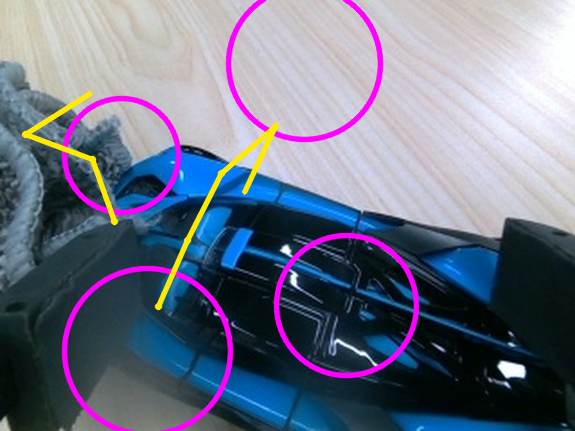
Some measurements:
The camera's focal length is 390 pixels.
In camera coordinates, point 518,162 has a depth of 15.8 cm.
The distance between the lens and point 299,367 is 8.5 cm.
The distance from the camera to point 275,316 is 8.9 cm.
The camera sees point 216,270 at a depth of 9.4 cm.
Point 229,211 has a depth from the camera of 10.9 cm.
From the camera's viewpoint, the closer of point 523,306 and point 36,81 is point 523,306.
